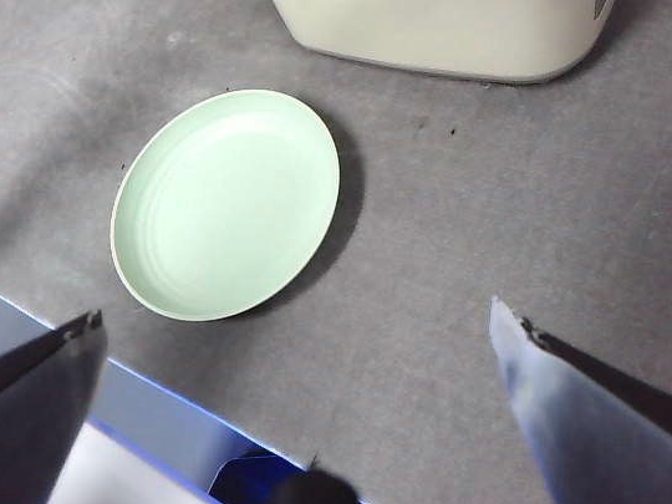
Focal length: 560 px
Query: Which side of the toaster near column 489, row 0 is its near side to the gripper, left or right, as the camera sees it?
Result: left
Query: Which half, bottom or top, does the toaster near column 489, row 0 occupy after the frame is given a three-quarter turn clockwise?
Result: top
